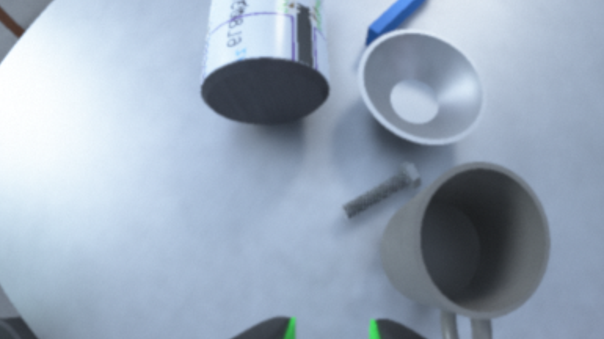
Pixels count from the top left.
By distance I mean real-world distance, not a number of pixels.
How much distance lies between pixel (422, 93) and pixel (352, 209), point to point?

9.8 centimeters

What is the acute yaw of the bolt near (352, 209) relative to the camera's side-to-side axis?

29 deg

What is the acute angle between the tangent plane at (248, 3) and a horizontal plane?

8 deg

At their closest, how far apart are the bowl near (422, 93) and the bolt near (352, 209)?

1.5 centimeters

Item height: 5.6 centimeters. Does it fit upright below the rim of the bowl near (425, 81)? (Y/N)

N

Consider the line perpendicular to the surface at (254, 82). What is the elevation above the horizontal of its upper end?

0 deg

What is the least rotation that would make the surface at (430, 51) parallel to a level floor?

52 deg

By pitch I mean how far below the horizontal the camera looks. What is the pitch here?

73 deg

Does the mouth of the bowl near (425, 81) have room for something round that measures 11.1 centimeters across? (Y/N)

N

